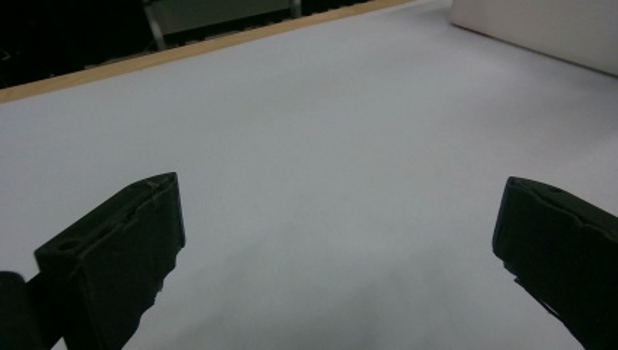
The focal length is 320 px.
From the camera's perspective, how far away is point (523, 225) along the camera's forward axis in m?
0.076

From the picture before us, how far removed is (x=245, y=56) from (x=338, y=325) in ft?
1.055

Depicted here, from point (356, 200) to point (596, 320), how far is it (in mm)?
142

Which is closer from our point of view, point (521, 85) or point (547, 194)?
point (547, 194)

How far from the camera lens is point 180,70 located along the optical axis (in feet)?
1.150

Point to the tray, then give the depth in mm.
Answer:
(538,28), 336 mm

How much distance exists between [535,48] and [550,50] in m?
0.014

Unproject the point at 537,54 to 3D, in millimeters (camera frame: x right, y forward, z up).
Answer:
(252, 347, 134)

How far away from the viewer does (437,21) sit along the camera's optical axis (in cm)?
43.7

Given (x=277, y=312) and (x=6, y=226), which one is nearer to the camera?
(x=277, y=312)

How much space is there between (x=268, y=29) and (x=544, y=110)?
15.16 inches

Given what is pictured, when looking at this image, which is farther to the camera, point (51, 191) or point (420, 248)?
point (51, 191)

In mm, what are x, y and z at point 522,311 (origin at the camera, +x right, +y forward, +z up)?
(100, 148, -64)

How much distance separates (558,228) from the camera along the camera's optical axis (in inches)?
2.67

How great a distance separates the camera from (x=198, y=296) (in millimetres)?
158

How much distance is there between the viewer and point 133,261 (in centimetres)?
7.1

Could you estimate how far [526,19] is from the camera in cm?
34.1

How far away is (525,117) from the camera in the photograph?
10.30 inches
